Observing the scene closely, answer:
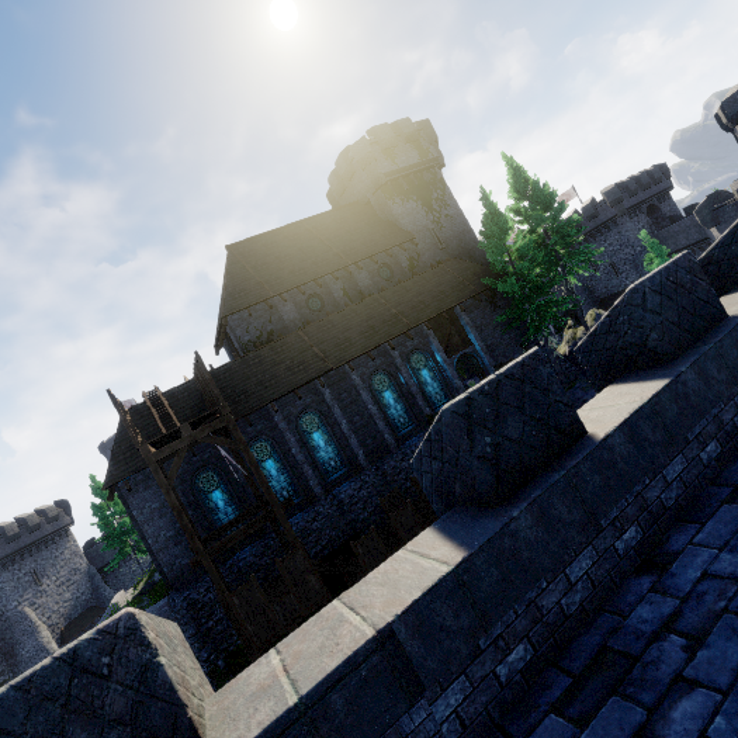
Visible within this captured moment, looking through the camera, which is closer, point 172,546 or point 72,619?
point 172,546

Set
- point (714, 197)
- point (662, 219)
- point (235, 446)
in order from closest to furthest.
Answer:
point (235, 446)
point (714, 197)
point (662, 219)

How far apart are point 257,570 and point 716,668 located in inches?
861

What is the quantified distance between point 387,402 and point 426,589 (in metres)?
23.7

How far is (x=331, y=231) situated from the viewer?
33.4 meters

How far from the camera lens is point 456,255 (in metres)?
35.1

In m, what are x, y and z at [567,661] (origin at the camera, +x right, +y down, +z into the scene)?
(1.48, 2.18, 3.41)

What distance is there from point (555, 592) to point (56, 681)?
3.49 m

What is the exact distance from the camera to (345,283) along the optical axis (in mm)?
30975

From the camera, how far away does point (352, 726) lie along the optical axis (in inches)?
114

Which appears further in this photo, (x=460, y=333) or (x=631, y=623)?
(x=460, y=333)

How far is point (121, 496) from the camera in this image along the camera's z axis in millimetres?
22437

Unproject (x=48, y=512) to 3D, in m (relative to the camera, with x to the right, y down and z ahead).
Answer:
(-35.12, 15.64, 49.04)

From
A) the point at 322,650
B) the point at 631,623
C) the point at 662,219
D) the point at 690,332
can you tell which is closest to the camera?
the point at 322,650

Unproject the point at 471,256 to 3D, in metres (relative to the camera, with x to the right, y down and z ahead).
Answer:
(8.10, -8.95, 35.62)

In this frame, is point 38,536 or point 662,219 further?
point 662,219

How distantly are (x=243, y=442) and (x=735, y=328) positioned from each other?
14.8 metres

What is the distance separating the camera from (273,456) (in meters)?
23.9

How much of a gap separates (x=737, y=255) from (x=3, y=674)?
198ft

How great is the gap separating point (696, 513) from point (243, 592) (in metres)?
14.9

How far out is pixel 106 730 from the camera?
272 cm

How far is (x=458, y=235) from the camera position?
35.6 m

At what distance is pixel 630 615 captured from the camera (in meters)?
3.52
